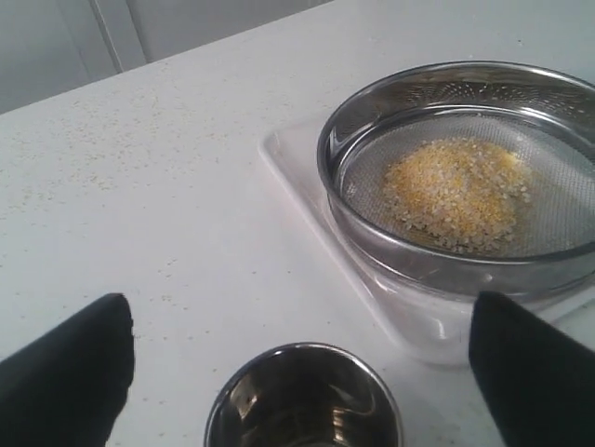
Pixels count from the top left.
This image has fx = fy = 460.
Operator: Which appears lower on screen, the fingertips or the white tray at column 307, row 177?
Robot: the fingertips
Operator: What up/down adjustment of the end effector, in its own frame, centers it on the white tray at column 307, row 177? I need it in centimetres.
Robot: down: 4.0 centimeters
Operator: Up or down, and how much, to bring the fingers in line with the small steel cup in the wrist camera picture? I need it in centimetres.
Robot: down: 7.7 centimeters
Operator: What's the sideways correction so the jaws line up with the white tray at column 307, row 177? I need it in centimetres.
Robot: right: 0.7 centimeters
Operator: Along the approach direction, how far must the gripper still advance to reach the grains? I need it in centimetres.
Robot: 20.1 centimeters
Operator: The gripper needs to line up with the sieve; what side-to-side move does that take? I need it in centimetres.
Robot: right: 8.0 centimeters
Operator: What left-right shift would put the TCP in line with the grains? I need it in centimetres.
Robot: right: 10.9 centimeters
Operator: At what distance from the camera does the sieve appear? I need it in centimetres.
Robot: 25.1 centimeters
